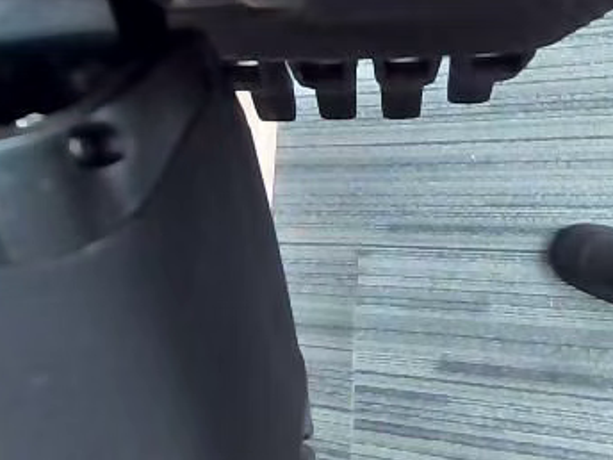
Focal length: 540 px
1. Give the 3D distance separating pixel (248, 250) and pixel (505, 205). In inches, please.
21.0 inches
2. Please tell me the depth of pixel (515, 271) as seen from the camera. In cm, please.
54.8 centimeters
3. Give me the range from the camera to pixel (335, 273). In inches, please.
24.5 inches
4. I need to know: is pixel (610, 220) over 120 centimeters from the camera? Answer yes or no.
no
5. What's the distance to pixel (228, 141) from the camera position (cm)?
6.7 centimeters
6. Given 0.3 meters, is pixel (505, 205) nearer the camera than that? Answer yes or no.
no
